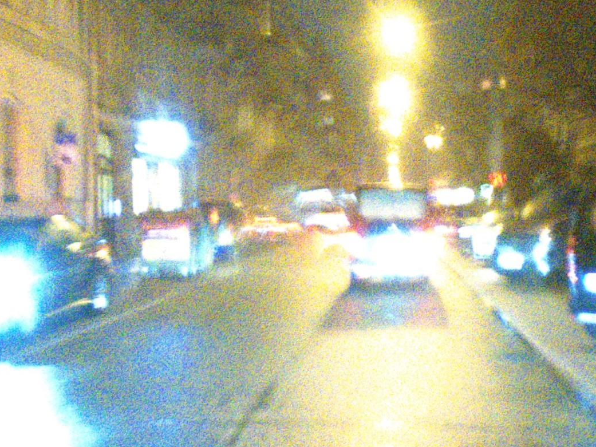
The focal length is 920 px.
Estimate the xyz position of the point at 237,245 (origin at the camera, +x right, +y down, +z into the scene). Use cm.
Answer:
(-157, 55, 2483)

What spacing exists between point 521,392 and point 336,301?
26.2 ft

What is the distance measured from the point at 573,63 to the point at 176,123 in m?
15.4

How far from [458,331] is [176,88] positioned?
2469cm

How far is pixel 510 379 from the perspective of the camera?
335 inches

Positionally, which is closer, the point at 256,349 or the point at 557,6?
the point at 256,349

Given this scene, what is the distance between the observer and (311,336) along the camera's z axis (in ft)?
37.8

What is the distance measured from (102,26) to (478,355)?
19.1 metres

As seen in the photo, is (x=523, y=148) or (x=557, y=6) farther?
(x=523, y=148)

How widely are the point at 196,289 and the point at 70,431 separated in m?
11.0

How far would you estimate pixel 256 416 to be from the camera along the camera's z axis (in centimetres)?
750

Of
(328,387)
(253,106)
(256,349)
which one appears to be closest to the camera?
(328,387)

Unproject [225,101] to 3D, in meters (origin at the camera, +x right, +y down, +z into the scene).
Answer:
(-3.50, -5.65, 45.60)

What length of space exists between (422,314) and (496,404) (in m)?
6.75

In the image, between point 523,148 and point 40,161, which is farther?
point 523,148

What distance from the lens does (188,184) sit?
122 ft

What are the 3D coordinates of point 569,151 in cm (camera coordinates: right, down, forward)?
(1804, -456, 6004)

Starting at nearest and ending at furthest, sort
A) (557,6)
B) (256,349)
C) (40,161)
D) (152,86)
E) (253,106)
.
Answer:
(256,349), (40,161), (557,6), (152,86), (253,106)

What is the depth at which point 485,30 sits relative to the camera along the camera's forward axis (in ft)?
100

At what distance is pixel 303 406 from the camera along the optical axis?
24.5 feet

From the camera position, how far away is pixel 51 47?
22678 millimetres

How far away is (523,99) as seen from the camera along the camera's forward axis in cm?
2960

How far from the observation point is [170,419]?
23.8ft
